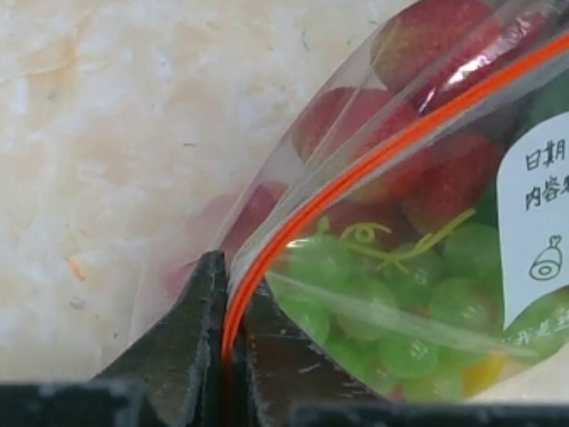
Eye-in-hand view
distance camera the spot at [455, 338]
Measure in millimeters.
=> 195mm
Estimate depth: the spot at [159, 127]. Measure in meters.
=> 0.362m
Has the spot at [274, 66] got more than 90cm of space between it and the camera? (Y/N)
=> N
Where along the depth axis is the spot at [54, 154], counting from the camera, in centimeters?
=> 34.5cm
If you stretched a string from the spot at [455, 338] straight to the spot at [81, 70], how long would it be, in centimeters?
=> 26.8cm
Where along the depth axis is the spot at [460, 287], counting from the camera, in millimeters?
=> 186mm
